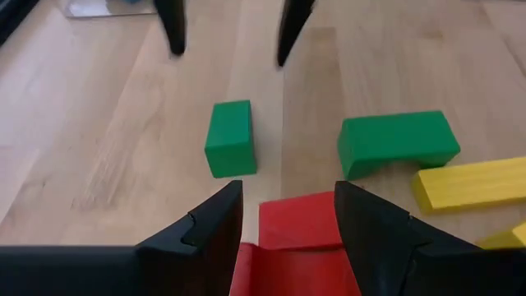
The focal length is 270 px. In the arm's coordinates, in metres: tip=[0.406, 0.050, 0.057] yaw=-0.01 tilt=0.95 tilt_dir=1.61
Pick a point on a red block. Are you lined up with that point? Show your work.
Red block: pixel (300, 222)
Going straight down, the gripper lands at: (290, 232)
Error right in the picture ≈ 0.006 m
Error up in the picture ≈ 0.005 m
Picture right, in the arm's axes = (cos(yaw), sin(yaw)) = (cos(-0.01), sin(-0.01)) = (1.000, -0.010)
Picture up, in the arm's axes = (-sin(yaw), cos(yaw)) = (0.010, 1.000)
Move = error right × picture right + error up × picture up = 0.006 × (1.000, -0.010) + 0.005 × (0.010, 1.000) = (0.006, 0.005) m
Target = tip + move = (0.406, 0.050) + (0.006, 0.005) = (0.412, 0.055) m
Length of the move = √(0.006² + 0.005²) = 0.008 m
Lined up (within 0.02 m)? 0.008 < 0.02, so yes
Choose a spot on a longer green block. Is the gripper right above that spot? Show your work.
Longer green block: pixel (398, 143)
Going straight down, the gripper lands at: (290, 232)
Error right in the picture ≈ 0.065 m
Error up in the picture ≈ 0.044 m
Picture right, in the arm's axes = (cos(yaw), sin(yaw)) = (cos(-0.01), sin(-0.01)) = (1.000, -0.010)
Picture up, in the arm's axes = (-sin(yaw), cos(yaw)) = (0.010, 1.000)
Move = error right × picture right + error up × picture up = 0.065 × (1.000, -0.010) + 0.044 × (0.010, 1.000) = (0.065, 0.043) m
Target = tip + move = (0.406, 0.050) + (0.065, 0.043) = (0.471, 0.093) m
Length of the move = √(0.065² + 0.043²) = 0.078 m
Lined up (within 0.02 m)? 0.078 ≥ 0.02, so no
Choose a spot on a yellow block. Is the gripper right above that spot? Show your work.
Yellow block: pixel (472, 182)
Going straight down, the gripper lands at: (290, 232)
Error right in the picture ≈ 0.106 m
Error up in the picture ≈ 0.024 m
Picture right, in the arm's axes = (cos(yaw), sin(yaw)) = (cos(-0.01), sin(-0.01)) = (1.000, -0.010)
Picture up, in the arm's axes = (-sin(yaw), cos(yaw)) = (0.010, 1.000)
Move = error right × picture right + error up × picture up = 0.106 × (1.000, -0.010) + 0.024 × (0.010, 1.000) = (0.106, 0.023) m
Target = tip + move = (0.406, 0.050) + (0.106, 0.023) = (0.512, 0.073) m
Length of the move = √(0.106² + 0.023²) = 0.108 m
Lined up (within 0.02 m)? 0.108 ≥ 0.02, so no
